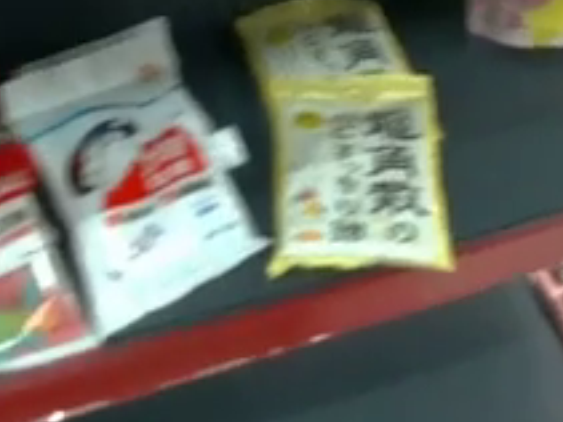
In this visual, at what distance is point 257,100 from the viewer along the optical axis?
0.75m

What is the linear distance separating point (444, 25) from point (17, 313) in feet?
1.50

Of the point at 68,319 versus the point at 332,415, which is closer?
the point at 68,319

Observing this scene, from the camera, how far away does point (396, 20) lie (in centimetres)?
80.8

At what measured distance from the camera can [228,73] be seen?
766 millimetres

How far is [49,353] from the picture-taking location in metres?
0.60

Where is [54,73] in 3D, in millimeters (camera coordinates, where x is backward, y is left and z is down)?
(-675, 179, -108)

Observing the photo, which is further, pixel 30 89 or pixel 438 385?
pixel 438 385

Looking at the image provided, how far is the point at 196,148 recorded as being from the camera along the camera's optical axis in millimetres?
662

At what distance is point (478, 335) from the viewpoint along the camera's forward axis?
1.05 m

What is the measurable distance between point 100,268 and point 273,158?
0.17 meters

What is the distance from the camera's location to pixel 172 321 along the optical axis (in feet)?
2.04

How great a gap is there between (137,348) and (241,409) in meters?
0.40

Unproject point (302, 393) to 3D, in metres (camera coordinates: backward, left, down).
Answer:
(-1.003, -0.023, 0.203)

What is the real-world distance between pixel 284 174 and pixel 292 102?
7.7 cm

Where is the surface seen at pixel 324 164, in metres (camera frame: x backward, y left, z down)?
(-0.677, -0.032, -0.036)

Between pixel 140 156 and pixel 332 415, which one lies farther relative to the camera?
pixel 332 415

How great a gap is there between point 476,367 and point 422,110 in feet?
1.37

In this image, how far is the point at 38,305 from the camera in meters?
0.61

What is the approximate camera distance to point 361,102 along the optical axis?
0.72m

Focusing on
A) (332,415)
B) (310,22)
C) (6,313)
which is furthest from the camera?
(332,415)

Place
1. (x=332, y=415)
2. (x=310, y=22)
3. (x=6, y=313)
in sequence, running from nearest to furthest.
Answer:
1. (x=6, y=313)
2. (x=310, y=22)
3. (x=332, y=415)

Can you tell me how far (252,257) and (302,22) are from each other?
250 mm
